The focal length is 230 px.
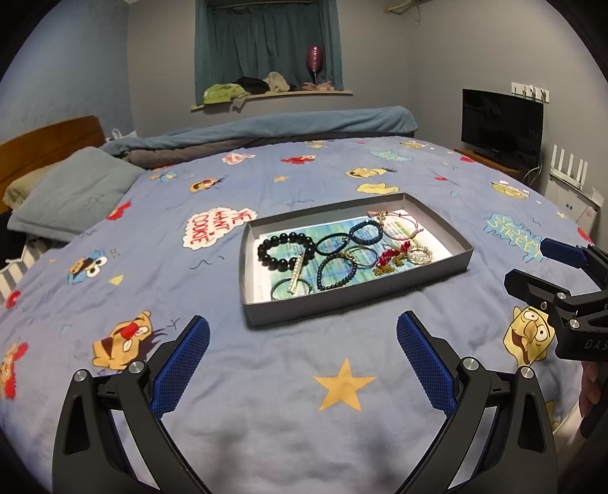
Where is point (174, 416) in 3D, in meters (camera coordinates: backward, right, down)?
(-0.146, -0.116, 0.148)

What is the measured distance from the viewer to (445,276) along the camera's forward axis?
0.261 meters

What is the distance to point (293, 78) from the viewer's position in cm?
229.0

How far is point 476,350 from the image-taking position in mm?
172

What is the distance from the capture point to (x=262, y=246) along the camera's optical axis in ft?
1.157

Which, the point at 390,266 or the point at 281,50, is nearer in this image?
the point at 390,266

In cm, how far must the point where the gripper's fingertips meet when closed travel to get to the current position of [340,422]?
11.0

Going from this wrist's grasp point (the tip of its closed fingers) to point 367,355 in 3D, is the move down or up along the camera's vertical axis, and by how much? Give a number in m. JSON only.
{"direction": "down", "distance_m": 0.063}

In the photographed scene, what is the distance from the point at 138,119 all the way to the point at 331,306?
259.7 centimetres

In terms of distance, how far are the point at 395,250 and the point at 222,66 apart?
9.298 feet

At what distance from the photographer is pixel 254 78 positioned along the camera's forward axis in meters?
1.931

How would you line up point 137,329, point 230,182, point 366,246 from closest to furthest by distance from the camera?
point 137,329, point 366,246, point 230,182

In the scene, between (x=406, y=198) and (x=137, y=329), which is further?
(x=406, y=198)

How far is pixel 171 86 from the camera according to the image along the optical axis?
5.159 ft

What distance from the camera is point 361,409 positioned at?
0.159 metres

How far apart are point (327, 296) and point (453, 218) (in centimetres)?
32.0

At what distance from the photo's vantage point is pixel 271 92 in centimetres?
192.3

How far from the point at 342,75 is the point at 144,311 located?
8.389 feet

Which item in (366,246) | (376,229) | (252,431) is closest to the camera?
(252,431)

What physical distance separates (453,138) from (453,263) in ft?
6.414

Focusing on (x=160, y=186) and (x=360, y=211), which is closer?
(x=360, y=211)

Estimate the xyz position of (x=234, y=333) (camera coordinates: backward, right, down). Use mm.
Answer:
(-233, -75, 89)

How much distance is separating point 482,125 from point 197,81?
96.71 inches

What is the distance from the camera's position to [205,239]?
0.398m

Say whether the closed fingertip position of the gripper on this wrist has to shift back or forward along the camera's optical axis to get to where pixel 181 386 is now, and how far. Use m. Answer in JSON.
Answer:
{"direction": "back", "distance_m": 0.059}

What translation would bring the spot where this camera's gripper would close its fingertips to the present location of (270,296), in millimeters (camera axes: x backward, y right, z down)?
(-148, -40, 20)

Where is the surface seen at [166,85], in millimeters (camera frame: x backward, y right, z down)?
(-1547, -1333, -1602)
